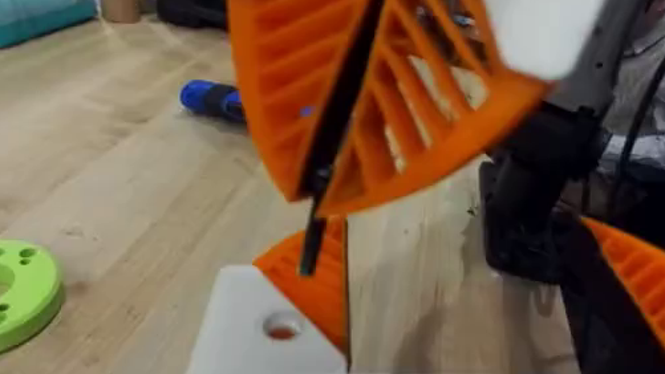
Q1. Estimate, in the real 3D scene, the distance from the point at x=108, y=82 to the point at x=613, y=269.
A: 8.2 inches B: 23.4 inches C: 13.9 inches D: 39.5 inches
A1. B: 23.4 inches

Q2. Estimate, in the real 3D scene, the distance from the point at x=441, y=198 to the point at x=340, y=256.
A: 7.8 inches B: 4.4 inches C: 25.2 inches D: 14.1 inches
A2. D: 14.1 inches

Q3. Estimate, in the real 3D scene, the distance from the point at x=194, y=110 to the point at x=328, y=370.
A: 20.5 inches B: 38.6 inches C: 72.9 inches D: 10.8 inches
A3. A: 20.5 inches

Q4. What's the z-distance of the point at x=441, y=198 from the camera?
A: 11.6 inches B: 20.8 inches
A4. B: 20.8 inches

Q5. I'd like the distance from the camera to the point at x=108, y=82.
A: 128.9 inches B: 73.6 inches C: 42.0 inches D: 24.0 inches
A5. D: 24.0 inches

Q6. How far away from the viewer does the point at x=340, y=256 sit?
A: 4.9 inches B: 11.4 inches C: 7.5 inches D: 17.4 inches
A6. C: 7.5 inches

Q7. Estimate how far from the lens the point at x=340, y=31 is.
A: 5.5 inches B: 9.8 inches C: 17.6 inches
A7. A: 5.5 inches

Q8. From the camera's point of view, is the point at x=328, y=370 more than 8 inches away?
A: No B: Yes
A8. A: No

